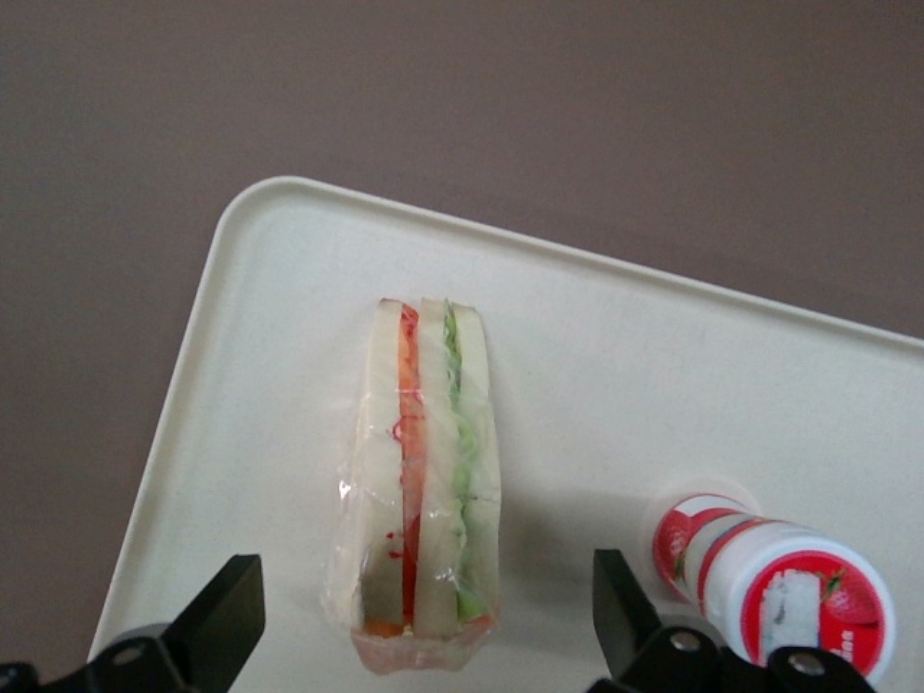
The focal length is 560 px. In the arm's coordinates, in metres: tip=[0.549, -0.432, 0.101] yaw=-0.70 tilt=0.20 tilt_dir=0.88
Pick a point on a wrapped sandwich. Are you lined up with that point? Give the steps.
Wrapped sandwich: at (419, 490)
Spot straight below the gripper: (425, 530)
Gap right in the picture ≈ -0.003 m
Gap up in the picture ≈ 0.011 m
Picture right, in the arm's axes = (cos(yaw), sin(yaw)) = (cos(-0.70), sin(-0.70)) = (0.765, -0.644)
Picture up, in the arm's axes = (-sin(yaw), cos(yaw)) = (0.644, 0.765)
Move = gap right × picture right + gap up × picture up = -0.003 × (0.765, -0.644) + 0.011 × (0.644, 0.765) = (0.005, 0.010) m
Goal = tip + move = (0.549, -0.432) + (0.005, 0.010) = (0.554, -0.422) m
Length of the move = √(0.005² + 0.010²) = 0.011 m
Lined up (within 0.02 m)? 0.011 < 0.02, so yes
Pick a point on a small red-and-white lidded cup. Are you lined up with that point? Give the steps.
Small red-and-white lidded cup: at (780, 592)
Spot straight below the gripper: (425, 530)
Gap right in the picture ≈ 0.110 m
Gap up in the picture ≈ -0.022 m
Picture right, in the arm's axes = (cos(yaw), sin(yaw)) = (cos(-0.70), sin(-0.70)) = (0.765, -0.644)
Picture up, in the arm's axes = (-sin(yaw), cos(yaw)) = (0.644, 0.765)
Move = gap right × picture right + gap up × picture up = 0.110 × (0.765, -0.644) + (-0.022) × (0.644, 0.765) = (0.070, -0.088) m
Goal = tip + move = (0.549, -0.432) + (0.070, -0.088) = (0.619, -0.520) m
Length of the move = √(0.070² + (-0.088)²) = 0.112 m
Lined up (within 0.02 m)? 0.112 ≥ 0.02, so no
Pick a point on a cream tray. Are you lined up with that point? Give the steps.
Cream tray: at (276, 276)
Spot straight below the gripper: (425, 530)
Gap right in the picture ≈ -0.078 m
Gap up in the picture ≈ 0.094 m
Picture right, in the arm's axes = (cos(yaw), sin(yaw)) = (cos(-0.70), sin(-0.70)) = (0.765, -0.644)
Picture up, in the arm's axes = (-sin(yaw), cos(yaw)) = (0.644, 0.765)
Move = gap right × picture right + gap up × picture up = -0.078 × (0.765, -0.644) + 0.094 × (0.644, 0.765) = (0.001, 0.122) m
Goal = tip + move = (0.549, -0.432) + (0.001, 0.122) = (0.550, -0.310) m
Length of the move = √(0.001² + 0.122²) = 0.122 m
Lined up (within 0.02 m)? 0.122 ≥ 0.02, so no
